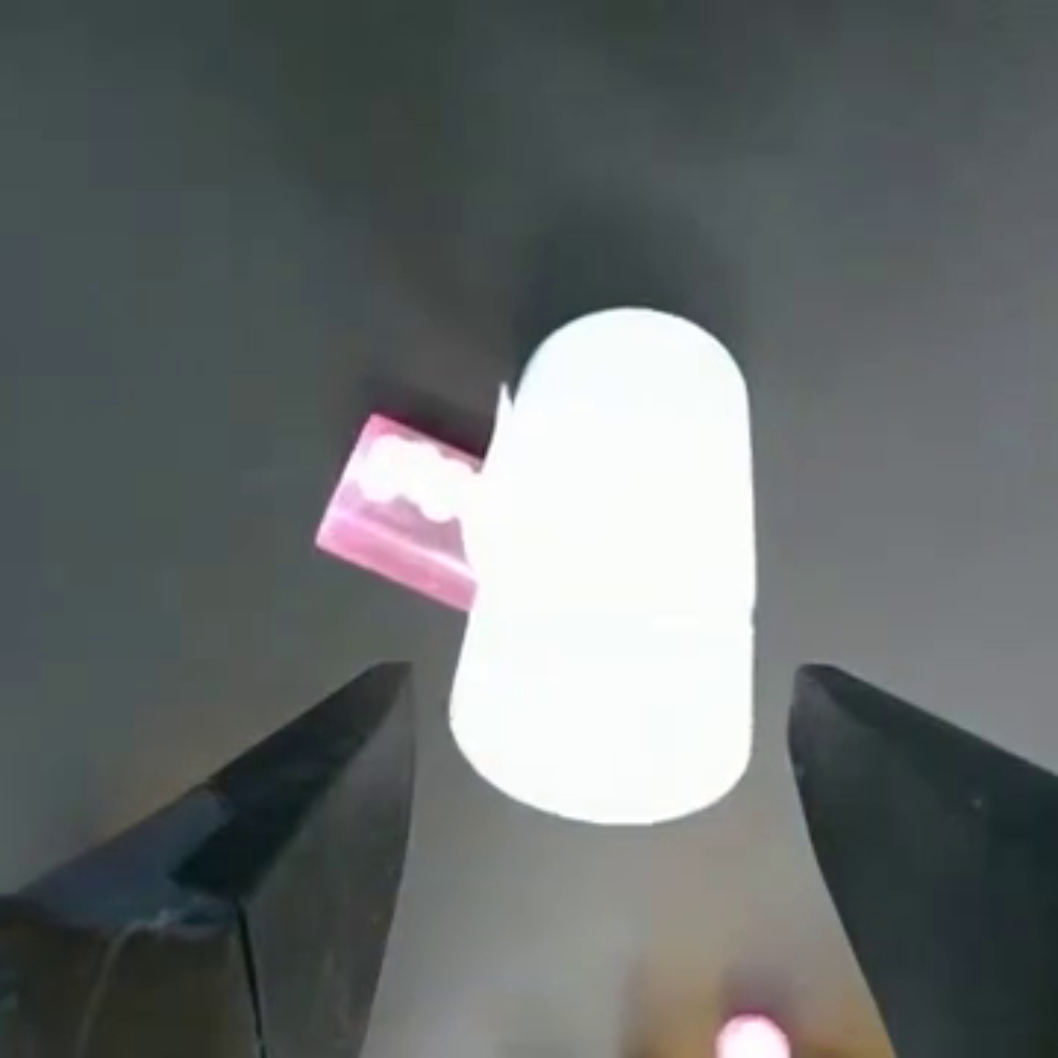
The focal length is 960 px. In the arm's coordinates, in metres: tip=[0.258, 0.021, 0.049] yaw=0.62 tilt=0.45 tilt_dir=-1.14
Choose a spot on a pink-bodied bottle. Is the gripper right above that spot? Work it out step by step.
Pink-bodied bottle: pixel (401, 509)
Going straight down, the gripper lands at: (607, 704)
Gap right in the image: about -0.032 m
Gap up in the image: about -0.007 m (measured in the arm's xy plane; from this camera angle, the point appears above the landing spot)
Image right, in the arm's axes = (cos(yaw), sin(yaw)) = (cos(0.62), sin(0.62)) = (0.814, 0.581)
Image up, in the arm's axes = (-sin(yaw), cos(yaw)) = (-0.581, 0.814)
Move = gap right * image right + gap up * image up = -0.032 * (0.814, 0.581) + (-0.007) * (-0.581, 0.814) = (-0.022, -0.024) m
New position = tip + move = (0.258, 0.021) + (-0.022, -0.024) = (0.236, -0.003) m
Distance to move = sqrt((-0.022)^2 + (-0.024)^2) = 0.033 m
Lined up (within 0.02 m)? 0.033 >= 0.02, so no
